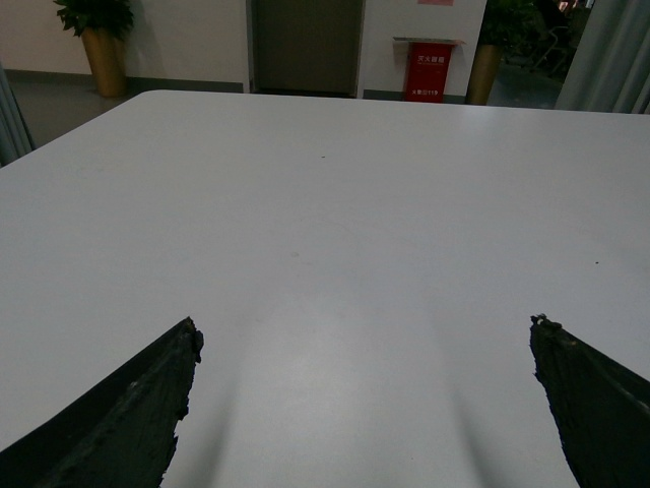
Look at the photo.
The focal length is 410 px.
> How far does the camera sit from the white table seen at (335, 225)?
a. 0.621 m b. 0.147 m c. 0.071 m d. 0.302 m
d
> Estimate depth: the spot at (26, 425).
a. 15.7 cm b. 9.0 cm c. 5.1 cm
a
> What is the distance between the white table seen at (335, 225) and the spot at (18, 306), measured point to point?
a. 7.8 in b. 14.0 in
a
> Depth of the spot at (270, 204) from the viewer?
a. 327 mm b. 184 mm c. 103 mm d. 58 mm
a
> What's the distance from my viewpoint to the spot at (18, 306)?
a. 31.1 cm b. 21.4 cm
b
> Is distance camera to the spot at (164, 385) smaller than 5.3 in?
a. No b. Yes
b
